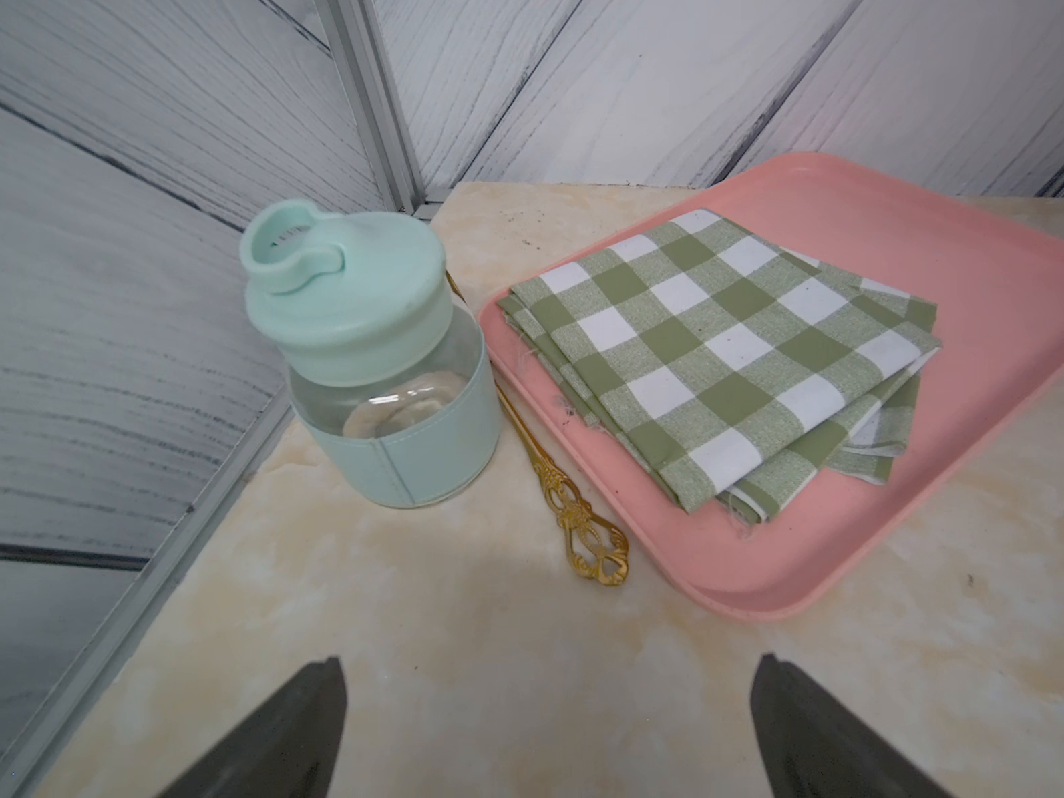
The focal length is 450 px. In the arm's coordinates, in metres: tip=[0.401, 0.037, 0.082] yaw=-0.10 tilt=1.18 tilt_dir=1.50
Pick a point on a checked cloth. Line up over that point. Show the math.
Checked cloth: pixel (703, 342)
Going straight down, the gripper lands at: (551, 732)
Offset right in the picture: about 0.082 m
Offset up in the picture: about 0.152 m
Picture right, in the arm's axes = (cos(yaw), sin(yaw)) = (cos(-0.10), sin(-0.10)) = (0.995, -0.100)
Picture up, in the arm's axes = (-sin(yaw), cos(yaw)) = (0.100, 0.995)
Move = offset right * picture right + offset up * picture up = 0.082 * (0.995, -0.100) + 0.152 * (0.100, 0.995) = (0.097, 0.143) m
Goal = tip + move = (0.401, 0.037) + (0.097, 0.143) = (0.498, 0.180) m
Length of the move = sqrt(0.097^2 + 0.143^2) = 0.173 m
Lined up to begin with (within 0.02 m)? 0.173 >= 0.02, so no
